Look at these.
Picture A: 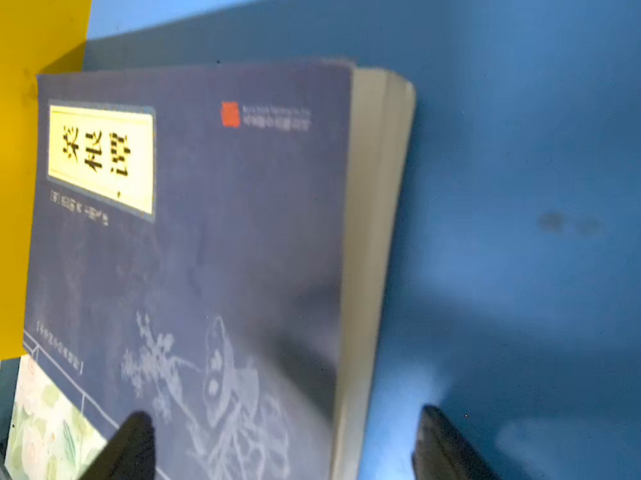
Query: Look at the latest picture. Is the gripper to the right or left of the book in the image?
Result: Right
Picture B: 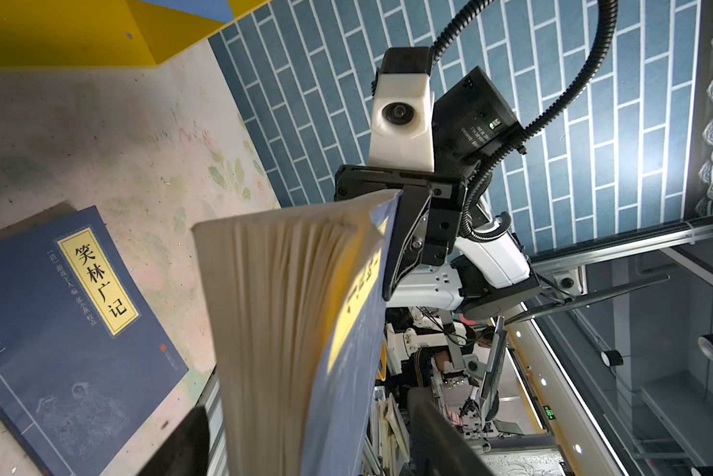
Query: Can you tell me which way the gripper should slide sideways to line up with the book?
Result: Left
